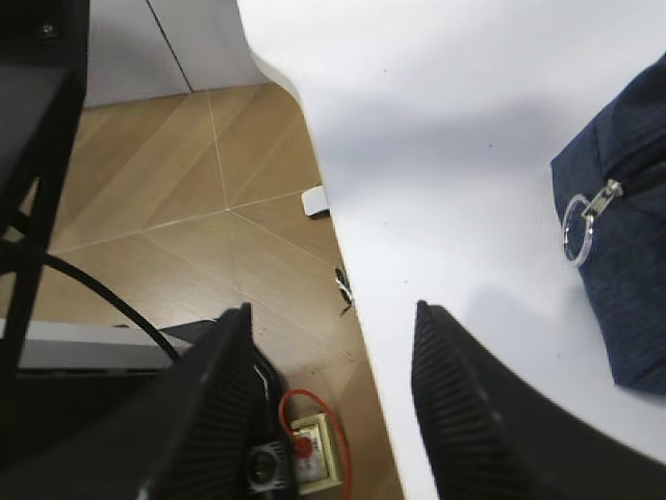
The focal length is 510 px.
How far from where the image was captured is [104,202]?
1280 mm

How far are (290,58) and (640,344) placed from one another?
0.919 ft

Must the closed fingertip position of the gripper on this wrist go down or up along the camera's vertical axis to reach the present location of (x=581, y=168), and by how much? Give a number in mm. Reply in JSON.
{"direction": "up", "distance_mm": 55}

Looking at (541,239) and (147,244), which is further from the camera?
(147,244)

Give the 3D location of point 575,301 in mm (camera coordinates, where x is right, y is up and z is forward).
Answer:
(129, -38, 277)

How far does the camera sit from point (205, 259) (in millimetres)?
1185

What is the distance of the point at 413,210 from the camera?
307 mm

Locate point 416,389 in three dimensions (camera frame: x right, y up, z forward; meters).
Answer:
(0.018, -0.035, 0.115)

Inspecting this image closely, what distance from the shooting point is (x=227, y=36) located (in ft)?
3.943

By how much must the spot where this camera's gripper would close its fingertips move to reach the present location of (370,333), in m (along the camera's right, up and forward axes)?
(0.020, -0.030, 0.155)

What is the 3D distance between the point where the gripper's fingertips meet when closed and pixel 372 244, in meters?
0.181

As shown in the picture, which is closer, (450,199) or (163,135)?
(450,199)

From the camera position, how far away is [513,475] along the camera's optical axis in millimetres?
61

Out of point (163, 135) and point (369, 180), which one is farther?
point (163, 135)

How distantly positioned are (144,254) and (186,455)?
1.214 m

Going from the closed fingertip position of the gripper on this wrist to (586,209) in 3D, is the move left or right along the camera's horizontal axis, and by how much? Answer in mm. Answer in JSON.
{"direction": "right", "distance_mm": 115}

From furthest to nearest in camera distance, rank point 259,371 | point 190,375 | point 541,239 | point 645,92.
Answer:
point 259,371, point 541,239, point 645,92, point 190,375

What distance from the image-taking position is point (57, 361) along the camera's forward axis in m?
0.664

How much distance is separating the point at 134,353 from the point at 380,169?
62.1 centimetres

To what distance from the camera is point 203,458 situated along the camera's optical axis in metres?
0.079

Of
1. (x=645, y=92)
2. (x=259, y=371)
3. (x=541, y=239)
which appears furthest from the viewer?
(x=259, y=371)

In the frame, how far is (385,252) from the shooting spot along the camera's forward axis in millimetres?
297

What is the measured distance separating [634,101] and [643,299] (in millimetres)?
80

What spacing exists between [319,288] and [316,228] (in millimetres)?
148

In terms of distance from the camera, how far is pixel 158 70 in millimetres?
1282

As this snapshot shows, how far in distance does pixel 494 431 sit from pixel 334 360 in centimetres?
103.2

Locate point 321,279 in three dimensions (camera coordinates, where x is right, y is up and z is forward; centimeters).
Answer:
(-3.3, -11.0, 114.6)
